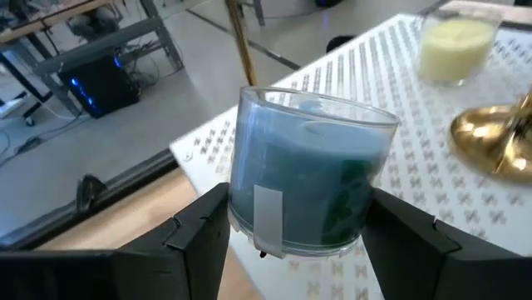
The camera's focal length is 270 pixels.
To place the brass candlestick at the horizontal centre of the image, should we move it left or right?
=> left
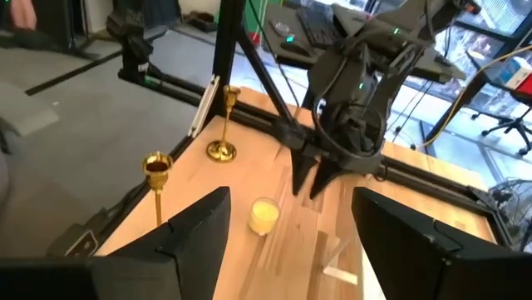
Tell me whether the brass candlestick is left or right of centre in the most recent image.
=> left
